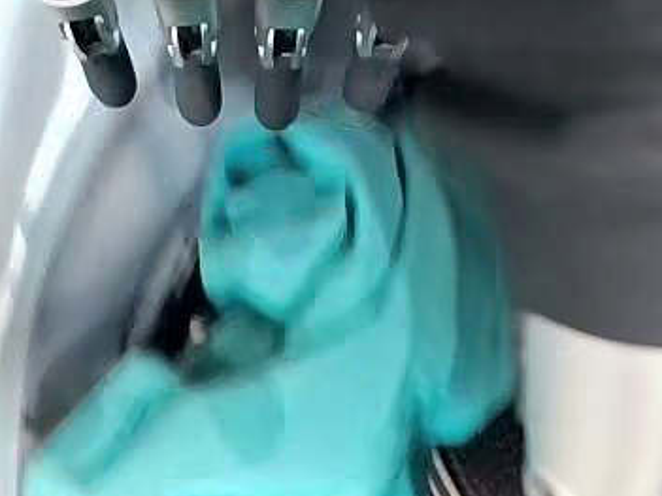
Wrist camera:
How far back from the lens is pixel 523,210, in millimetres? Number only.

67

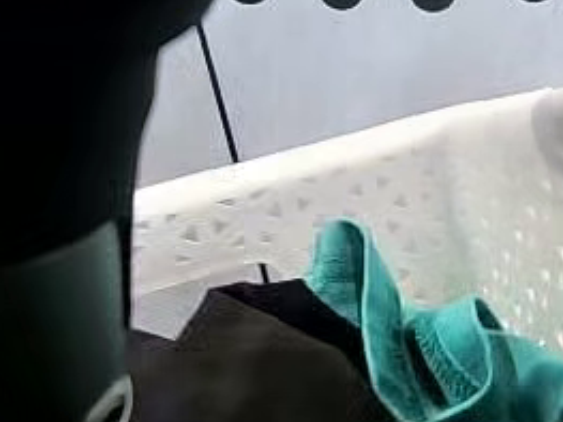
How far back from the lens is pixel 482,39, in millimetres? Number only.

409

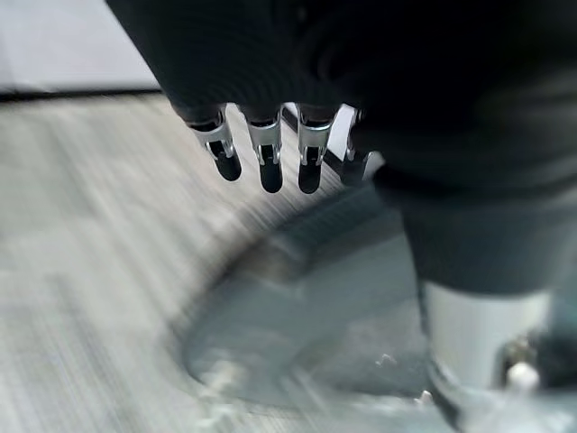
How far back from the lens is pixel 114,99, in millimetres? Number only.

796

